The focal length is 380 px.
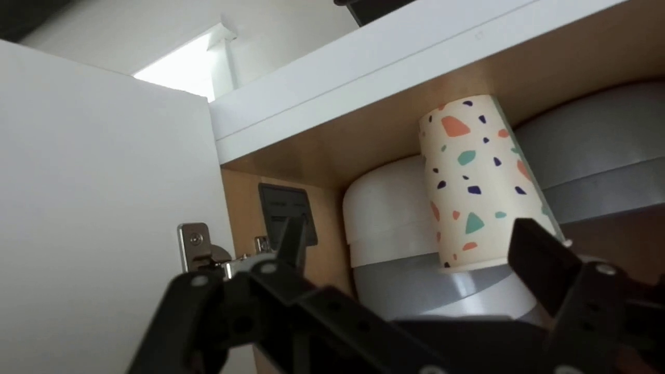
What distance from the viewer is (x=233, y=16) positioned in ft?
2.442

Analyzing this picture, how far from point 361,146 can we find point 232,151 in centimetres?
10.3

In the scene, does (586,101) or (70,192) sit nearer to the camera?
(70,192)

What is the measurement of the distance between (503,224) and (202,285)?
0.620 ft

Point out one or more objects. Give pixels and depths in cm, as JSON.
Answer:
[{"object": "hinge", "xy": [197, 247], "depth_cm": 23.1}, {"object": "cup", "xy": [469, 182], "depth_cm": 24.5}]

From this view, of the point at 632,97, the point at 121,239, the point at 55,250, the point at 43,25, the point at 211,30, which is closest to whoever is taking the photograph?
the point at 55,250

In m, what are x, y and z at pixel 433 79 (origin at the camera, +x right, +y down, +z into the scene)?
(0.057, -0.063, 0.221)

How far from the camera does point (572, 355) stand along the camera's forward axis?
0.239 ft

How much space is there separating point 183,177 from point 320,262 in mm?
177

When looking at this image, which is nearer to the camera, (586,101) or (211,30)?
(586,101)

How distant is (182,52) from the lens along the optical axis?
75.2 cm

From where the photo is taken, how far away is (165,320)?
3.57 inches

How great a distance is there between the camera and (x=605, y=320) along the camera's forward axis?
0.086 m

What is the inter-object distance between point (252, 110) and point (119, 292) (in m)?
0.142

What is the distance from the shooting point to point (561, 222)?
0.308 metres

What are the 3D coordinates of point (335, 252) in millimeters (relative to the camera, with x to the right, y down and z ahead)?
(0, 68, 408)

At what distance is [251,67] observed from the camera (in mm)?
715

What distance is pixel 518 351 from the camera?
3.32 inches
